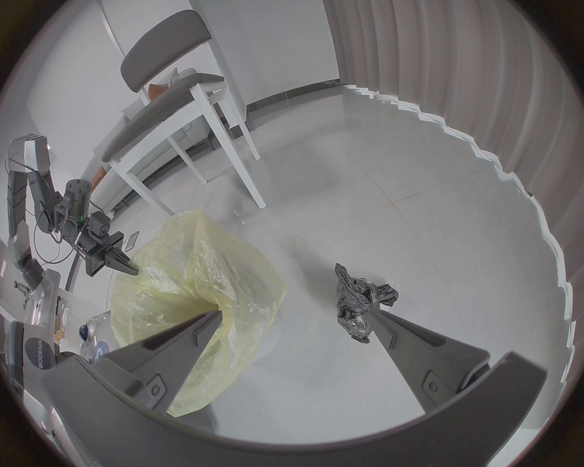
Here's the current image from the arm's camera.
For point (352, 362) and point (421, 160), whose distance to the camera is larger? point (421, 160)
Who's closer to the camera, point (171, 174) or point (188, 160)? point (188, 160)
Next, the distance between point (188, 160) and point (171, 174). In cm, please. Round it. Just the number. 71
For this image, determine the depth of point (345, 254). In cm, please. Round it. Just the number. 39
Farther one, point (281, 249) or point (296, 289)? point (281, 249)
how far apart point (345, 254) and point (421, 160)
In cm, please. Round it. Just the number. 52
